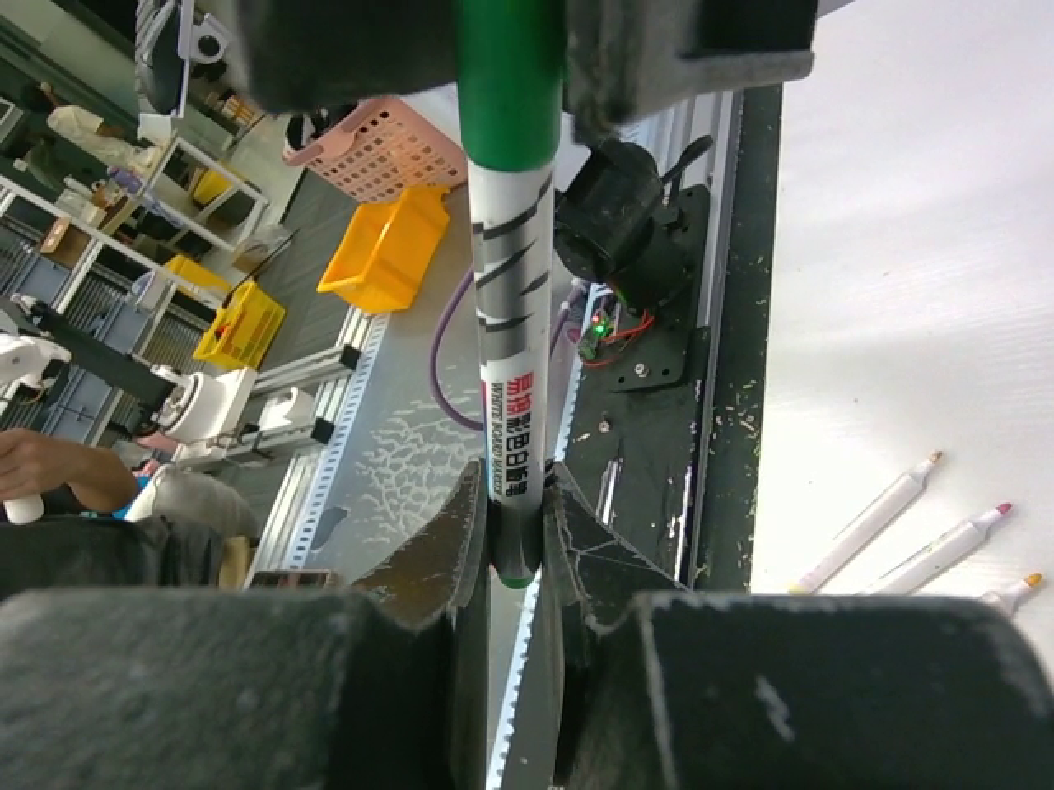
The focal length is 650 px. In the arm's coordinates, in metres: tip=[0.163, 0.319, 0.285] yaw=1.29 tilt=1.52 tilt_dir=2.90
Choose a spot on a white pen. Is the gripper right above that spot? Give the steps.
White pen: at (906, 489)
Where the gripper would land: (853, 669)
Gap right in the picture: about 0.053 m
Gap up in the picture: about 0.085 m
Picture right, in the arm's axes = (cos(yaw), sin(yaw)) = (cos(1.29), sin(1.29)) = (0.277, 0.961)
Picture up, in the arm's axes = (-sin(yaw), cos(yaw)) = (-0.961, 0.277)
Move = gap right * picture right + gap up * picture up = 0.053 * (0.277, 0.961) + 0.085 * (-0.961, 0.277) = (-0.067, 0.074) m
New position = tip + move = (0.163, 0.319) + (-0.067, 0.074) = (0.096, 0.393) m
Distance to move = sqrt((-0.067)^2 + 0.074^2) = 0.100 m
Lined up (within 0.02 m)? 0.100 >= 0.02, so no
